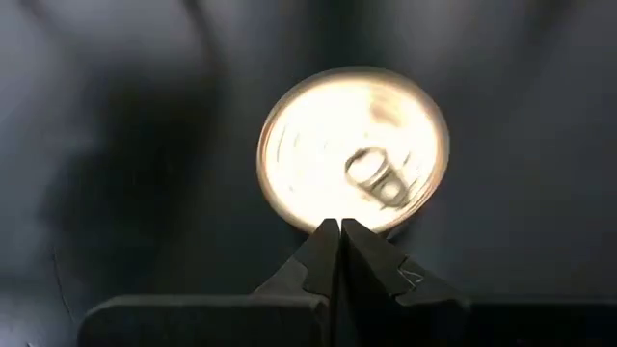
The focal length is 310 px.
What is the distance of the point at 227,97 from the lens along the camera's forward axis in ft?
0.72

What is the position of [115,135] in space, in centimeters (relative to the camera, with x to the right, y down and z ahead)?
(-14.1, -3.0, 22.3)

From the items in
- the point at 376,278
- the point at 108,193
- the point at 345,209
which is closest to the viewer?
the point at 376,278

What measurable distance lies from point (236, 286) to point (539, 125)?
19.2 centimetres

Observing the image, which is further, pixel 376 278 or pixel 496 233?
pixel 496 233

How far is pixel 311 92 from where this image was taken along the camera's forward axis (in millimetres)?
142

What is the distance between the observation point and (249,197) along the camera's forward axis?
0.19m

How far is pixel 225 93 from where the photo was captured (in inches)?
8.76

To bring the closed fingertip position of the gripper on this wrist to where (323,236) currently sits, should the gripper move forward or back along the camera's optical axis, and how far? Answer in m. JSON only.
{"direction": "back", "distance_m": 0.022}

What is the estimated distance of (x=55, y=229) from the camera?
7.79 inches

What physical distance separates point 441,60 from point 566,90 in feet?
0.24

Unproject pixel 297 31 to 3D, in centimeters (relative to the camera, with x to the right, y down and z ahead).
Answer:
(-1.1, -11.1, 23.8)

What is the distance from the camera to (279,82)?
0.720ft

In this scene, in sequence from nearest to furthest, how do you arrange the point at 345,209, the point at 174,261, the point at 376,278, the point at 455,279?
the point at 376,278
the point at 345,209
the point at 455,279
the point at 174,261

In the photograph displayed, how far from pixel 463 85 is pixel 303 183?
0.431ft

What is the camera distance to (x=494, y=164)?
171 millimetres

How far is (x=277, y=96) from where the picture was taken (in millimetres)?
214

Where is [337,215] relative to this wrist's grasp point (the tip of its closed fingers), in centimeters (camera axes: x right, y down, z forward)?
(0.1, -0.4, 1.6)

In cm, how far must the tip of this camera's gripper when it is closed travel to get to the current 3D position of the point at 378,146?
4.4

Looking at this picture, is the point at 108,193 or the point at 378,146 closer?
the point at 378,146

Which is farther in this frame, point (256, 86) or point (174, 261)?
point (256, 86)

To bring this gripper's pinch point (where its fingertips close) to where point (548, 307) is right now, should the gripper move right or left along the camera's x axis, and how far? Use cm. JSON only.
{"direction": "right", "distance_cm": 1.7}

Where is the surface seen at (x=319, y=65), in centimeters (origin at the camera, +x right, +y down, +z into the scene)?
(0.6, -7.9, 22.0)

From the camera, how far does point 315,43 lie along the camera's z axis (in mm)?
229

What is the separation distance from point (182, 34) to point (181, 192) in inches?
5.71

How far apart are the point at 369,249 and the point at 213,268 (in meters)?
0.12

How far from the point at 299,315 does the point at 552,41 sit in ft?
0.81
